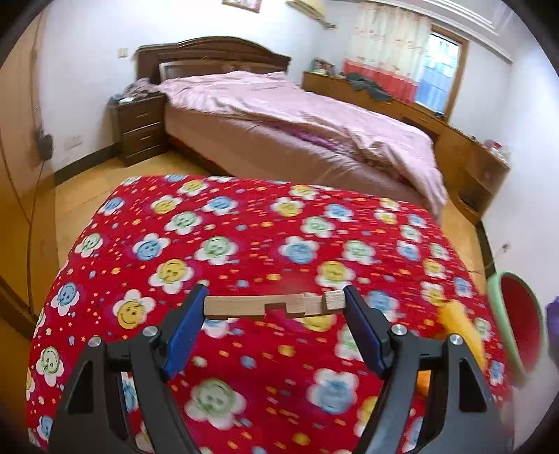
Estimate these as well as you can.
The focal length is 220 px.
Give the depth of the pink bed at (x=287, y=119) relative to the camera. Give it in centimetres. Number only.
89.4
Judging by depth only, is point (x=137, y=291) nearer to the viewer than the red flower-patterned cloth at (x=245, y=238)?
Yes
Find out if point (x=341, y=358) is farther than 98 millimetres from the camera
Yes
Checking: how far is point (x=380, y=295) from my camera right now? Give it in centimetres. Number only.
19.8
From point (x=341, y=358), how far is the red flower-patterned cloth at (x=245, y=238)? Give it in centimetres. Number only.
15.4
